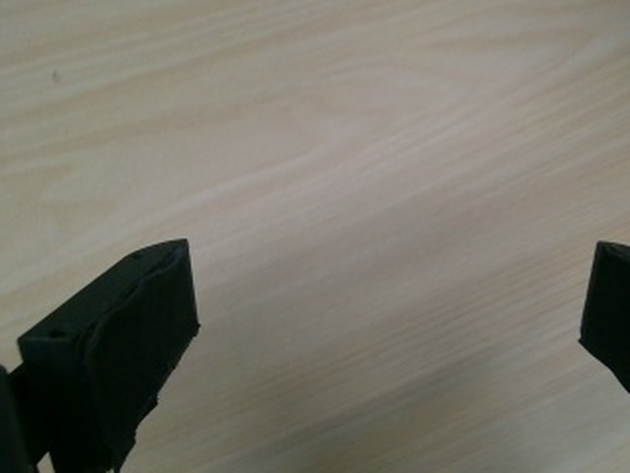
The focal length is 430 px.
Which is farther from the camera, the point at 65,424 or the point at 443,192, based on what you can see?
the point at 443,192

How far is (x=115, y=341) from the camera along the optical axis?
6.9 centimetres

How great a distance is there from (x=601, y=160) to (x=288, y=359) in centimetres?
13.0

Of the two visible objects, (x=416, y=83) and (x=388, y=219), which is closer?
(x=388, y=219)

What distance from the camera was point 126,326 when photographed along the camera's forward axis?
2.82 inches

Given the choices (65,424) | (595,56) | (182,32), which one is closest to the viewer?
(65,424)

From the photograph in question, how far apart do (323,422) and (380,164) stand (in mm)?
88

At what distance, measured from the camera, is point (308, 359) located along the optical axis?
0.424 ft

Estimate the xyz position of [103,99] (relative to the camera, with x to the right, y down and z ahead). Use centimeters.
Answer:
(-8.3, -5.4, 17.5)

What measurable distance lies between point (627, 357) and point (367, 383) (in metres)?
0.069

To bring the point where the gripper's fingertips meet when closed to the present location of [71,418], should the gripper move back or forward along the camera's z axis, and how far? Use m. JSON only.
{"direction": "back", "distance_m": 0.048}

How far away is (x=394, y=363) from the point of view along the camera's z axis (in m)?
0.126

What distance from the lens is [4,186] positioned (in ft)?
0.534

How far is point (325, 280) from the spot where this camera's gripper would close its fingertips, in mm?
31

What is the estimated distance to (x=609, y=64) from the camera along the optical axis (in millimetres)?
161

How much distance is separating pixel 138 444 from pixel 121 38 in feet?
0.520

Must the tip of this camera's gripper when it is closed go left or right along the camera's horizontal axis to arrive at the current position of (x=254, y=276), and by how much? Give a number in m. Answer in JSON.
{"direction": "left", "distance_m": 0.038}

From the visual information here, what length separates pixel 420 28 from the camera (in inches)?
6.94

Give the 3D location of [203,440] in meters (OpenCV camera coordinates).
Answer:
(-0.031, 0.058, 0.124)

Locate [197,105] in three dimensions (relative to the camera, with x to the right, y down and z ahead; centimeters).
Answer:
(-4.5, -5.1, 17.0)

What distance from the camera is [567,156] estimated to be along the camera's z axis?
0.148 meters

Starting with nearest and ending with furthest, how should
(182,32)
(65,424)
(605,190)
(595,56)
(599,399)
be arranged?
1. (65,424)
2. (599,399)
3. (605,190)
4. (595,56)
5. (182,32)

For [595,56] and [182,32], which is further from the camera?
[182,32]

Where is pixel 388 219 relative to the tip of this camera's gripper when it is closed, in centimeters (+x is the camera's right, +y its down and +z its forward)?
(0.6, -1.3, 3.2)

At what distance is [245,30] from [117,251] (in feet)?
0.344

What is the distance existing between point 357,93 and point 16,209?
130mm

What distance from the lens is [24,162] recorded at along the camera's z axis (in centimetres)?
16.6
